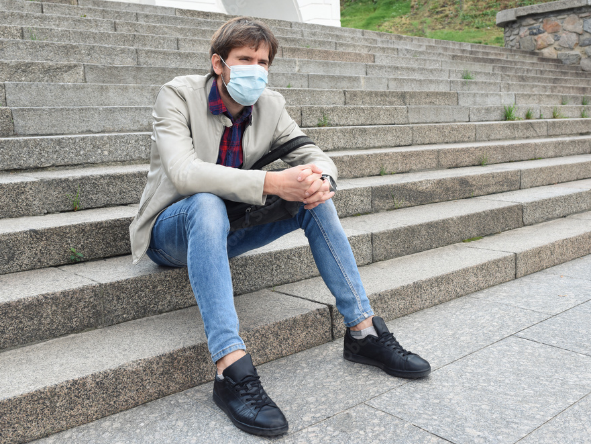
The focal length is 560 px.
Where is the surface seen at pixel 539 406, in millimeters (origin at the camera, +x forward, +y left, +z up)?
(2133, -933, -702)

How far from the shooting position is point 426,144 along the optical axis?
18.2ft

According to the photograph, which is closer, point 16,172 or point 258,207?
point 258,207

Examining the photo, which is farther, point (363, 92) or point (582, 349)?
point (363, 92)

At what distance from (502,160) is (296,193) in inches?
158

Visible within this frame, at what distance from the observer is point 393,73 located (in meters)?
7.17

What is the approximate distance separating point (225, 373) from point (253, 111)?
120 centimetres

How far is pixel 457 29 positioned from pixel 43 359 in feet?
70.4

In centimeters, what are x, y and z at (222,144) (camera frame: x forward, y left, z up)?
(256, 33, 35)

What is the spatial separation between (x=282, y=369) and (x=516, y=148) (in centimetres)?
428

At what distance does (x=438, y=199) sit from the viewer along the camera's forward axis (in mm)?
4478

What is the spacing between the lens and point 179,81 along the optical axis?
244 centimetres

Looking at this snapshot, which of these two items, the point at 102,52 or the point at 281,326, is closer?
the point at 281,326

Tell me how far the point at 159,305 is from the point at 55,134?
1.74 meters

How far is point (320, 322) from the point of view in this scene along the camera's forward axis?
2.75m

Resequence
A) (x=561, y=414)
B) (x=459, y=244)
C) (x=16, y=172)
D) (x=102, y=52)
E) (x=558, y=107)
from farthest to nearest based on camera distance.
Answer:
(x=558, y=107)
(x=102, y=52)
(x=459, y=244)
(x=16, y=172)
(x=561, y=414)

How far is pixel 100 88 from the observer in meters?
4.23

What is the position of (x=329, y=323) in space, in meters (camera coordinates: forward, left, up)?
(2.79, -0.17, -0.50)

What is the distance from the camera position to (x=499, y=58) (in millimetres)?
10305

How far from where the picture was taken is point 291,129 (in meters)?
2.77

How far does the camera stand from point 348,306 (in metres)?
2.50

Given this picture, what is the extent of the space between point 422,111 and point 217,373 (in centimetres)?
447

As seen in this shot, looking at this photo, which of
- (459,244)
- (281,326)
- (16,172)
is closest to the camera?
(281,326)
